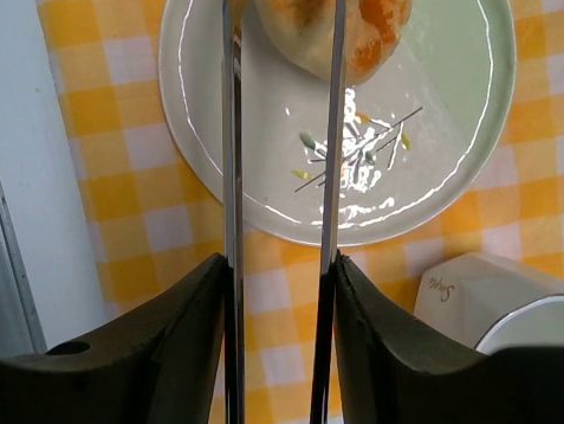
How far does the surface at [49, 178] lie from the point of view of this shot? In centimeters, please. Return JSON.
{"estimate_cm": 28.7}
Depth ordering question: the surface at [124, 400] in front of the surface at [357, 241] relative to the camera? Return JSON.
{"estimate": true}
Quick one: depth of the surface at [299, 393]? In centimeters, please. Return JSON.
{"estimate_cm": 30.5}
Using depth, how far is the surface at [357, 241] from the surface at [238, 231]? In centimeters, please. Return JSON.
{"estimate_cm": 7.4}
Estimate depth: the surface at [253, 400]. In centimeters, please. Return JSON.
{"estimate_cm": 30.5}
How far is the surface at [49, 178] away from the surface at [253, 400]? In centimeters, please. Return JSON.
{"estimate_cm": 19.1}
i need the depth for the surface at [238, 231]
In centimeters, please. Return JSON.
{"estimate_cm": 28.6}
